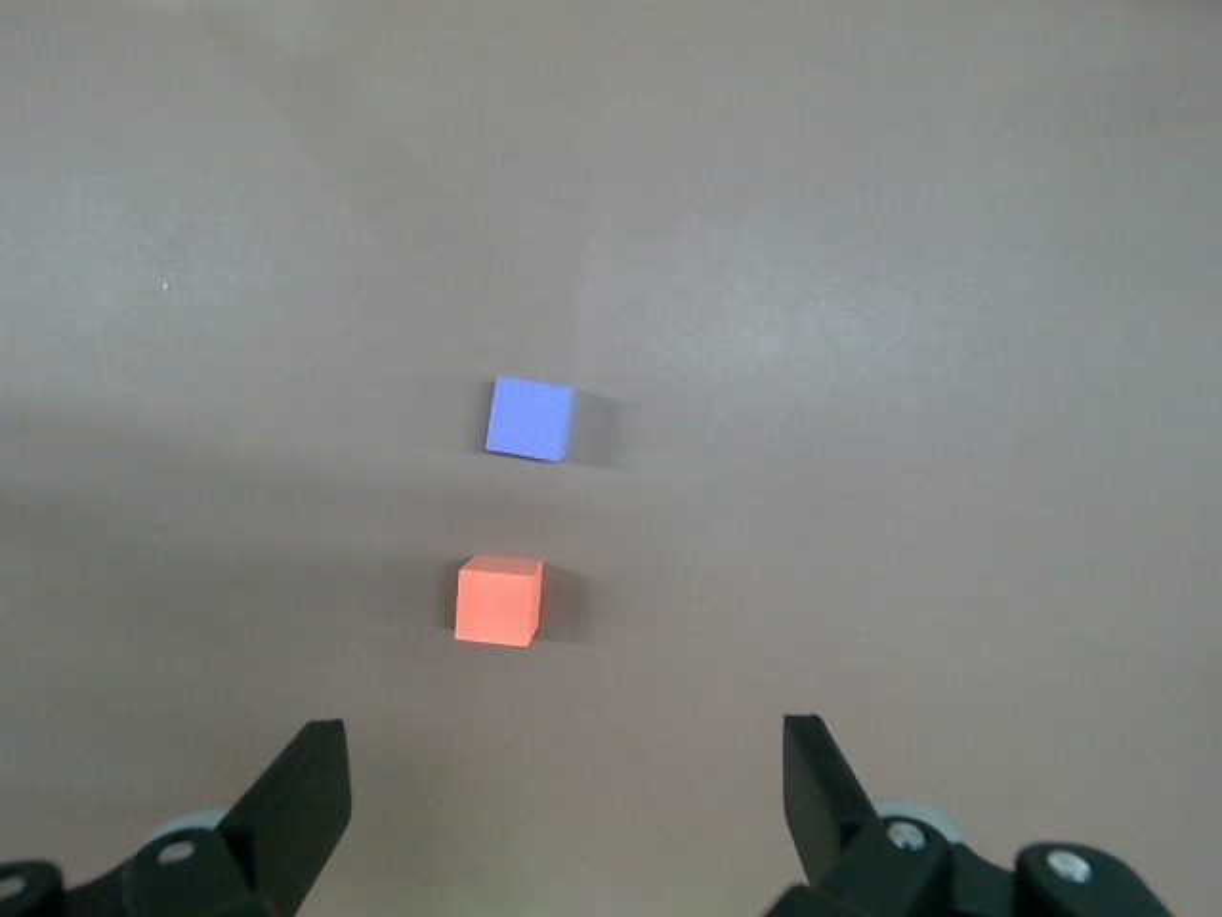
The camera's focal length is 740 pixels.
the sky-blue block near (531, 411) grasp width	64 mm
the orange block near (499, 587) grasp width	67 mm
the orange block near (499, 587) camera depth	613 mm
